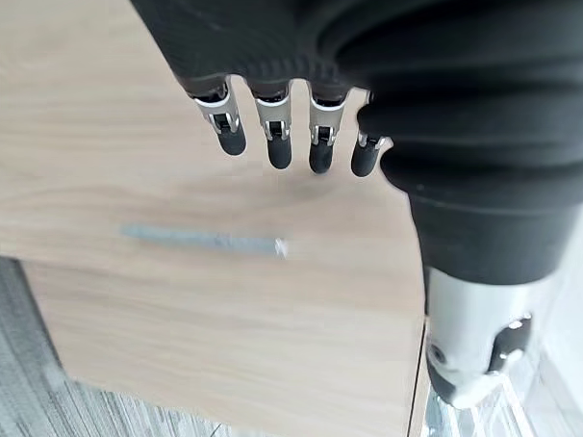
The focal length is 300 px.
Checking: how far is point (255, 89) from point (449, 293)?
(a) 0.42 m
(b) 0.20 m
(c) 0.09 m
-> c
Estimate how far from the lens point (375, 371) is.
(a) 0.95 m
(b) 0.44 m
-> b
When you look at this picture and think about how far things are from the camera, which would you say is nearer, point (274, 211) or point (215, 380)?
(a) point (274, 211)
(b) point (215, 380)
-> a
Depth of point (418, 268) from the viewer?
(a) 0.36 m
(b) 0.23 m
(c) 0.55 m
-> a
